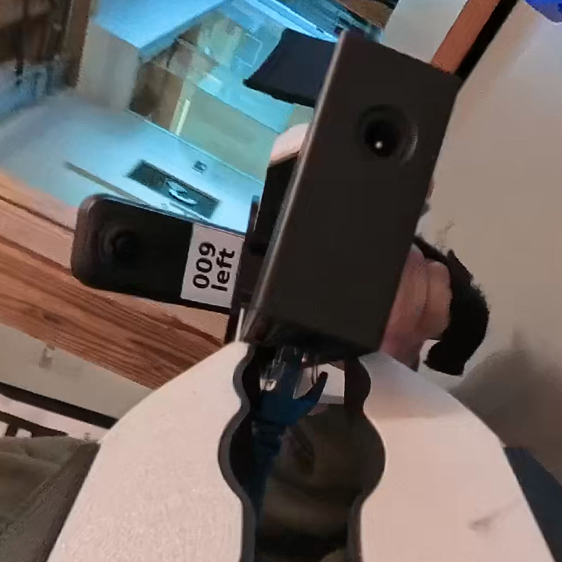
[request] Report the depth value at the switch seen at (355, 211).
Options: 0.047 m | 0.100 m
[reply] 0.100 m
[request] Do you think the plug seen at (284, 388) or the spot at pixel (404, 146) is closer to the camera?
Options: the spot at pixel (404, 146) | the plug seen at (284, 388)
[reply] the spot at pixel (404, 146)
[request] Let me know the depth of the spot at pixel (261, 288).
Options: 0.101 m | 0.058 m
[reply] 0.101 m
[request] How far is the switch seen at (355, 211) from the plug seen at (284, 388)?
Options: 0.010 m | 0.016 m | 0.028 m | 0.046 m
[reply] 0.046 m
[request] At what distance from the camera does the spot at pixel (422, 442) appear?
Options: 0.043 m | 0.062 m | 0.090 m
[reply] 0.090 m
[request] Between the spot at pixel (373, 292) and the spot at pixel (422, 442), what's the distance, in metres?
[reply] 0.028 m
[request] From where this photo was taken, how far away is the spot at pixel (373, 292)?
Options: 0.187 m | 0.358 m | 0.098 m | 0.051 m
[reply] 0.098 m
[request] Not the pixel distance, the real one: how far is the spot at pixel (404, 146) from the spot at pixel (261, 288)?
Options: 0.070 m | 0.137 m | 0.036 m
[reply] 0.036 m
